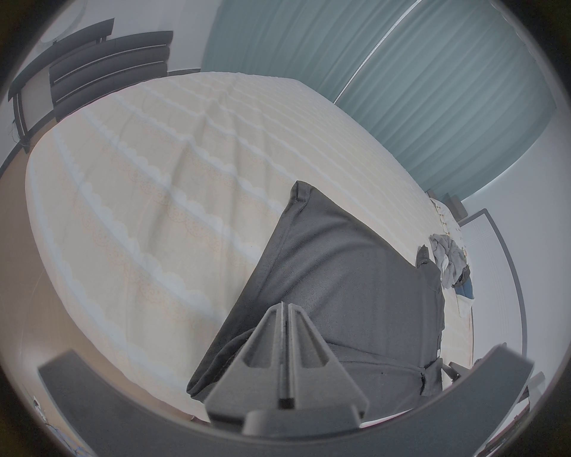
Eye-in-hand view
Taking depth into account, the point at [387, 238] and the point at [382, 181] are 0.275m apart.
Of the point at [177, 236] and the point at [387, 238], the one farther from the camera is the point at [387, 238].
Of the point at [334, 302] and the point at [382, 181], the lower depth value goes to the point at [334, 302].
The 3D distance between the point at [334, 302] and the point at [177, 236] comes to 0.196m.
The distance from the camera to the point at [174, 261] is 0.130m.
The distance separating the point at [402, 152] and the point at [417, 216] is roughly 0.999m.
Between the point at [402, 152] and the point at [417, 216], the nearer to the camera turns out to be the point at [417, 216].
